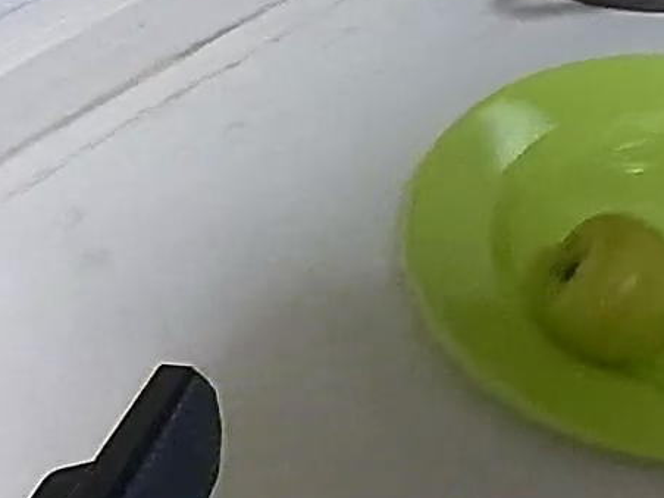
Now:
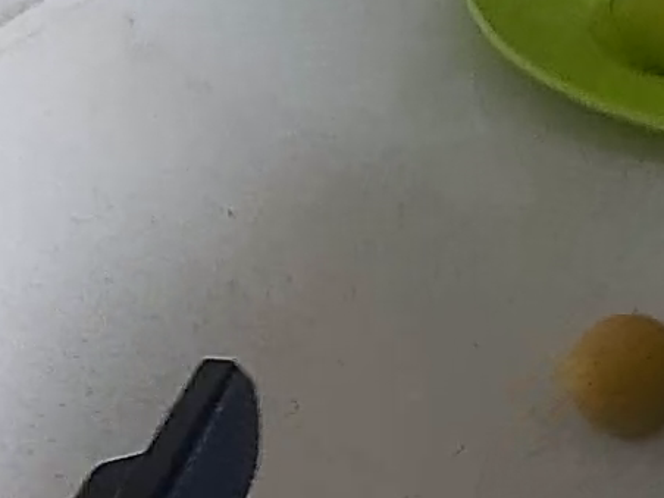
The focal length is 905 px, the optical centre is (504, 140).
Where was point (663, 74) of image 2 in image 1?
[588, 361]
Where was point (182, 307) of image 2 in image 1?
out of view
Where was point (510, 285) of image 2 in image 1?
out of view
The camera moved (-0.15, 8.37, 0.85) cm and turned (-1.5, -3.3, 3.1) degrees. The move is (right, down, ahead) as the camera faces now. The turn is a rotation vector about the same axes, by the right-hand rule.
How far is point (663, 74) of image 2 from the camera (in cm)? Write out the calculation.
In image 1: (588, 361)
Lens distortion: small
Without the rotation = (588, 361) rotated by (1.5, 3.3, -3.1) degrees = (651, 331)
Disparity in y = 331 - 74 = 257 px
Pixels from centre = 331 - 140 = 191 px
Depth = (focal length · move down - pixels from centre · move ahead) / disparity = (905 · 8.37 - 191 · 0.85) / 257 = (7574.85 - 162.35) / 257 = 7412.5 / 257 = 28.8 cm
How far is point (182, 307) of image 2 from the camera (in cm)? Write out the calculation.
In image 1: out of view, so can't triangulate
Estimated depth ≈ 23.8 cm
